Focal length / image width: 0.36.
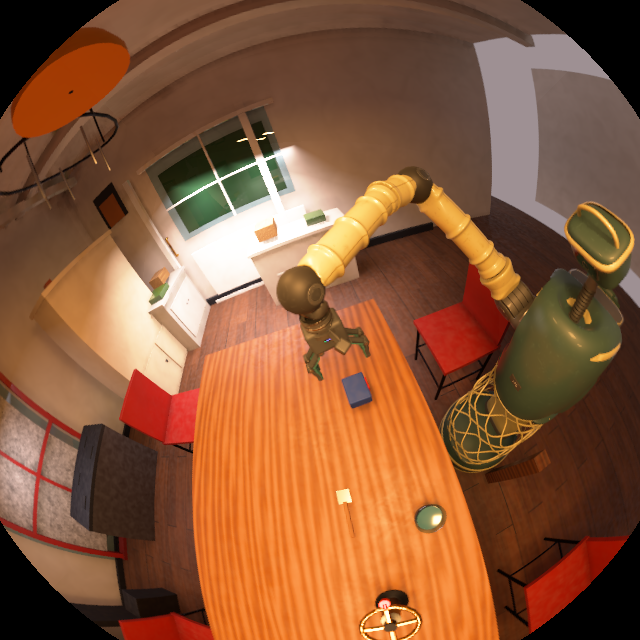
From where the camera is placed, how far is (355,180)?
2.558m

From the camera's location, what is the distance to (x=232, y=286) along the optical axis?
10.639ft

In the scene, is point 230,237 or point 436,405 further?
point 230,237

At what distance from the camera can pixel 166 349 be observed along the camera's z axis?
231.9 centimetres

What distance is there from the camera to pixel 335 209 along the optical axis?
8.259ft

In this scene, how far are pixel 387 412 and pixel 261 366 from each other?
0.655 m

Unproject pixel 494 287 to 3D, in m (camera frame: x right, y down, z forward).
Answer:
(0.551, -0.103, 0.568)

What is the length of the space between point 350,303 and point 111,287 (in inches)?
104.39

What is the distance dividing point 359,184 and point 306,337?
2878 mm

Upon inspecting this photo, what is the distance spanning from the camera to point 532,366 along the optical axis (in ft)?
1.421

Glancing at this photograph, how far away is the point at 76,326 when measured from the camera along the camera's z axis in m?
1.138

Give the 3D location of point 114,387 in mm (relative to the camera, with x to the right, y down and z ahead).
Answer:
(-2204, 724, 1660)

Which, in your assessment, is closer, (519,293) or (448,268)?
(519,293)

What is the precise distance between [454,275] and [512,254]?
1.145 m

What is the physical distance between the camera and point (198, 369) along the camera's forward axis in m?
2.466

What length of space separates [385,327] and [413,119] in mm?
2958

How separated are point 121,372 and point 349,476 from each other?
2.187 metres

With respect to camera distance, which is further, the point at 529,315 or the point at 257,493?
the point at 257,493

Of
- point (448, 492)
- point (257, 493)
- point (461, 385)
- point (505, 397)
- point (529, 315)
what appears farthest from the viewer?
point (461, 385)

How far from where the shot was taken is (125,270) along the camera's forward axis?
1.898 meters

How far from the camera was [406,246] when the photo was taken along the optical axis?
9.740 feet

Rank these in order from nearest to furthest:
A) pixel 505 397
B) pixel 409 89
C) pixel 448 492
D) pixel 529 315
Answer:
pixel 529 315, pixel 448 492, pixel 505 397, pixel 409 89

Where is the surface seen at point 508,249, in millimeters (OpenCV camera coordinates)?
(2682, -1003, 2350)
